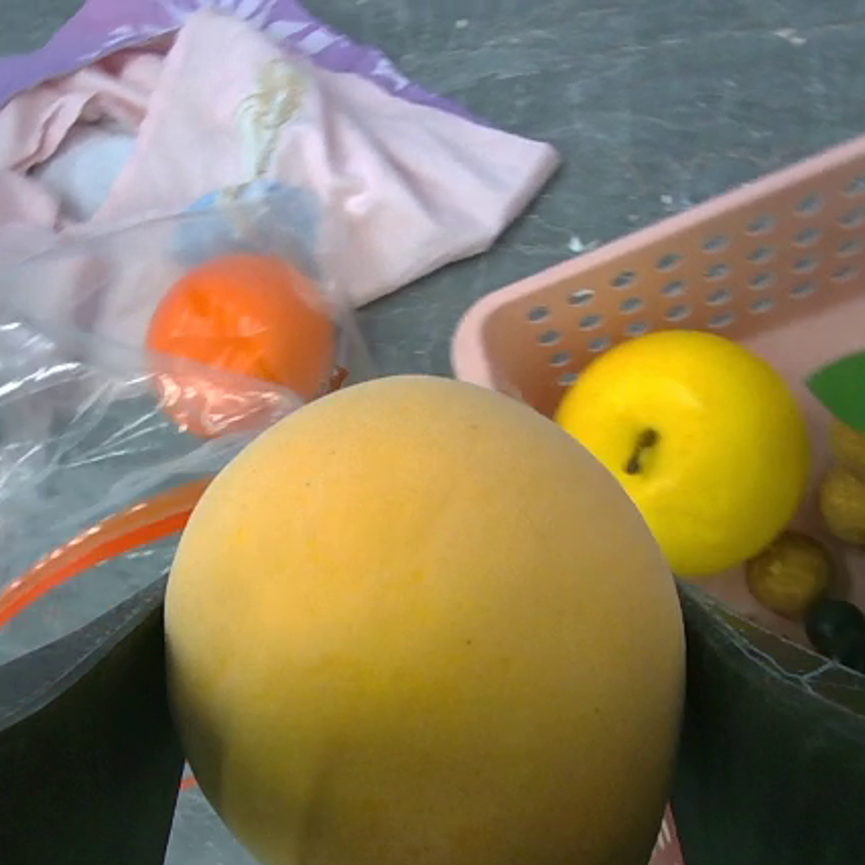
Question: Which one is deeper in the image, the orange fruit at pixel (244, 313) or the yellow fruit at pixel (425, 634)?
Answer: the orange fruit

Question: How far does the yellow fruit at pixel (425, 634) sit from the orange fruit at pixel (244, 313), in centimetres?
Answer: 26.4 cm

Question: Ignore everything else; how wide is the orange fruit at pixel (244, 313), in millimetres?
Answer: 74 mm

